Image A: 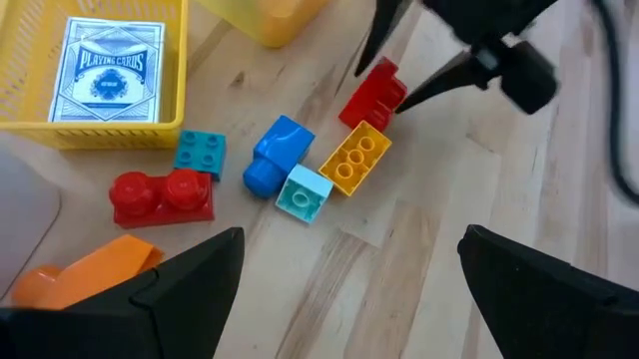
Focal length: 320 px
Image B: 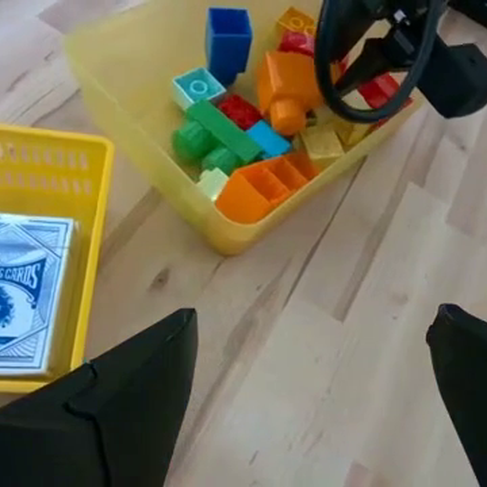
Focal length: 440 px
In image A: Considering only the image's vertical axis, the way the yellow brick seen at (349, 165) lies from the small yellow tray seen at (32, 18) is down.
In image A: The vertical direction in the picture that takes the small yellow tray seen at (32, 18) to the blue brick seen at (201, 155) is down.
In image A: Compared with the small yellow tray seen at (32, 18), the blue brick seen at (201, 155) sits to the right in the photo.
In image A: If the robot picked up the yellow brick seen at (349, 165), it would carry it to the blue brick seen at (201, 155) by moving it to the left in the frame.
